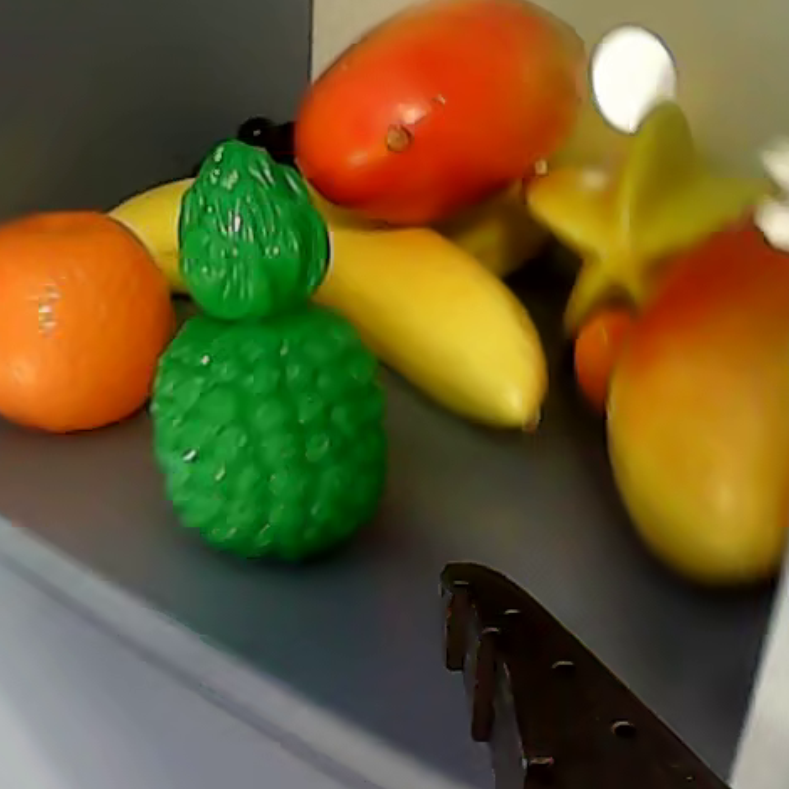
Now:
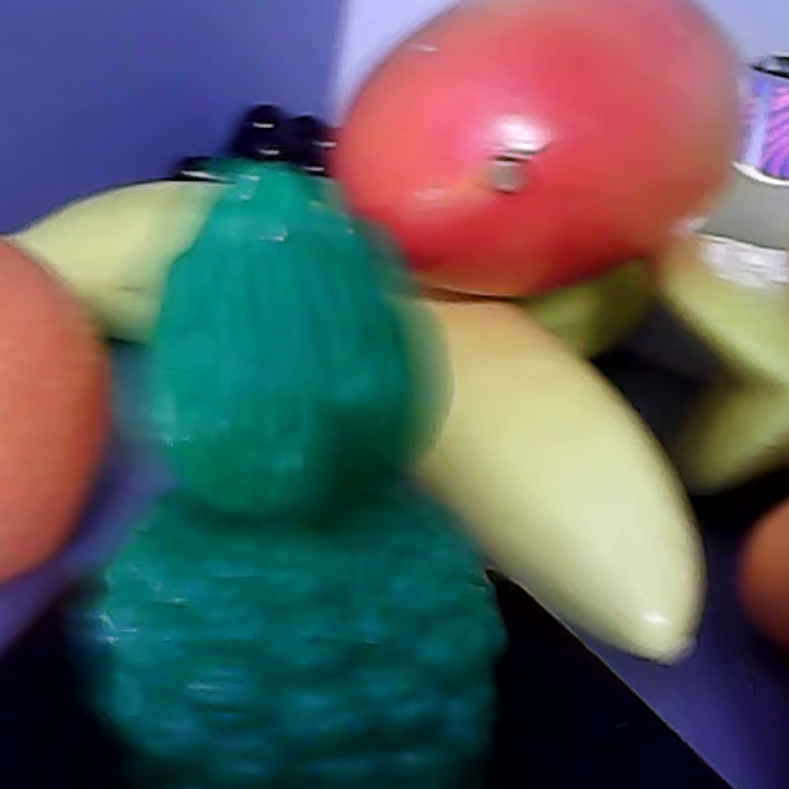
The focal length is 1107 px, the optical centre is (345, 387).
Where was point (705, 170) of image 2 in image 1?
[546, 122]
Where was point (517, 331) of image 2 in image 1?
[427, 242]
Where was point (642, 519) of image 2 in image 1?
[504, 341]
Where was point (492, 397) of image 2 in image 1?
[410, 283]
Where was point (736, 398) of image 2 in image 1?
[580, 273]
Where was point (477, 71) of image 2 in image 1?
[377, 74]
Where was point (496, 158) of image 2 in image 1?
[394, 130]
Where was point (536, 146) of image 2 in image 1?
[419, 119]
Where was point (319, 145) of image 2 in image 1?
[291, 137]
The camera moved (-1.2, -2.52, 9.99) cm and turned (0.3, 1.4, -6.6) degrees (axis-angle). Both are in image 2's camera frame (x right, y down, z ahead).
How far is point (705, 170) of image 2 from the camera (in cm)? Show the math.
Match in image 1: (546, 122)
Lens distortion: too large to triangulate
Depth: about 19.8 cm
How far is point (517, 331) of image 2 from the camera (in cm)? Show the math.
Match in image 1: (427, 242)
Lens distortion: small
Corrected for the turn = (427, 242) rotated by (-0.3, -1.4, 6.6) degrees = (416, 257)
Parallax in x = 416 - 517 = -101 px
Pixels from centre = 416 - 345 = 71 px
Depth = (focal length * move right - pixels from centre * move ahead) / parallax = (1107 * (-1.2) - 71 * 9.99) / (-101) = (-1328.4 - 709.29) / (-101) = -2037.69 / (-101) = 20.2 cm
